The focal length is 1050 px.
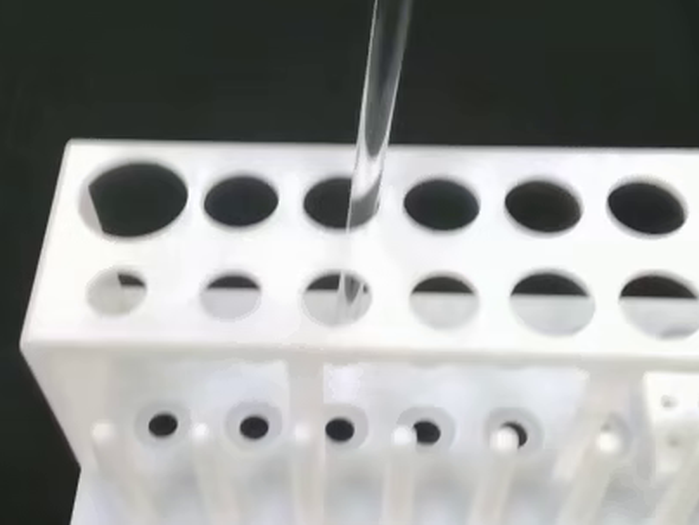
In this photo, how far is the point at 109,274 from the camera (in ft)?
0.936

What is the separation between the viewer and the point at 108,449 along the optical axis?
0.923 ft

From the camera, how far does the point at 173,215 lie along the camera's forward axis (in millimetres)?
405

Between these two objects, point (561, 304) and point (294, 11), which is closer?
point (561, 304)

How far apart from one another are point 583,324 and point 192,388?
141 millimetres

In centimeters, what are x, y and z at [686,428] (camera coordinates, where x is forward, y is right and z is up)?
(33.5, 10.5, -5.2)

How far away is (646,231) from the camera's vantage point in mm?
401

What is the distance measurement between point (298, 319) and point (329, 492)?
84 mm

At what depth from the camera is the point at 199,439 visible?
281 millimetres

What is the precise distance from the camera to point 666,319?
14.58 inches

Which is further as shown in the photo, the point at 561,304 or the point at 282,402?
the point at 561,304

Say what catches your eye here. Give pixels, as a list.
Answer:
- thin clear glass rod (383, 44)

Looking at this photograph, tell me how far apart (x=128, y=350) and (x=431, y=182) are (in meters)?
0.099

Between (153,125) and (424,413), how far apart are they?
0.170 metres

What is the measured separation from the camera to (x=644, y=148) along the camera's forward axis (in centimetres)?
42.5

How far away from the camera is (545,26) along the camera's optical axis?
1.522 ft

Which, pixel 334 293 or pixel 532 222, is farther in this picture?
pixel 532 222

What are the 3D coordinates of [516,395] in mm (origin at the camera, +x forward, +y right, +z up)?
(355, 56, -45)
